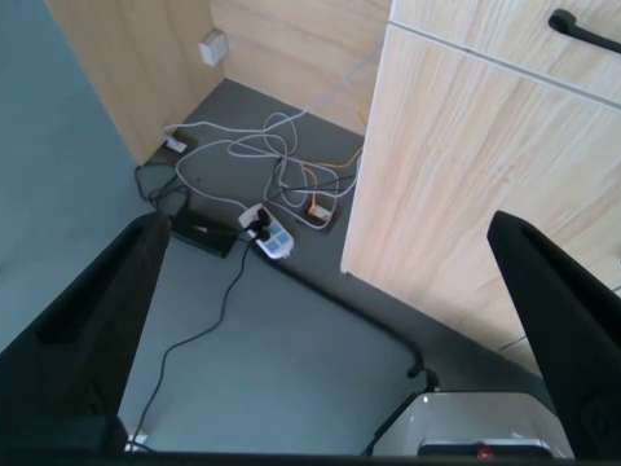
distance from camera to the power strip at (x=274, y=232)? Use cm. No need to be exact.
112 cm.

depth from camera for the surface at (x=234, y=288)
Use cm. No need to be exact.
108 cm.

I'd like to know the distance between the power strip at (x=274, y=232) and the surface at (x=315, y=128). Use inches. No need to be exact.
14 in.

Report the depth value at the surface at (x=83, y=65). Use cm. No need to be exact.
94 cm.

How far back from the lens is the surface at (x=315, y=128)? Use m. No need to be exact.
1.28 m.

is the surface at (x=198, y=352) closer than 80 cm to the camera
No.

